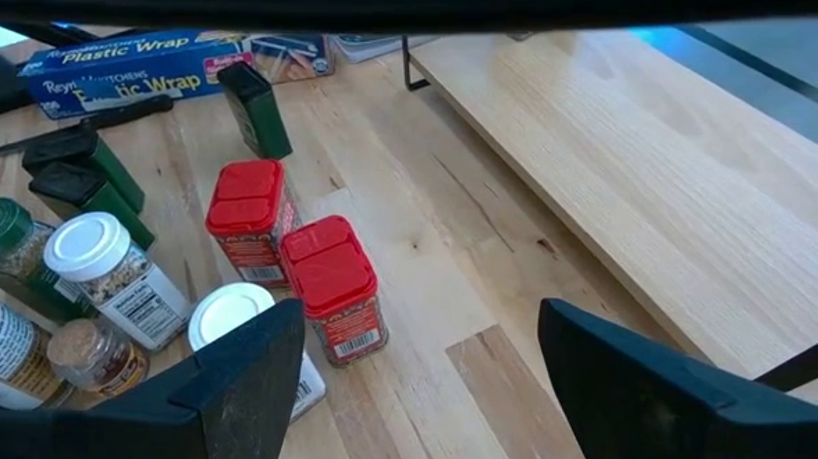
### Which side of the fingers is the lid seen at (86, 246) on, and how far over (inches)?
7.2 left

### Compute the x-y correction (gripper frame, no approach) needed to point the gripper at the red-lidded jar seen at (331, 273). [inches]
1.6 left, 2.1 down

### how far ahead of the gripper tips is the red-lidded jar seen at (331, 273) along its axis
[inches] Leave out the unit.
5.7

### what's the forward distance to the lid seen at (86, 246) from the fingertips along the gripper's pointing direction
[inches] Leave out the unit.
5.8

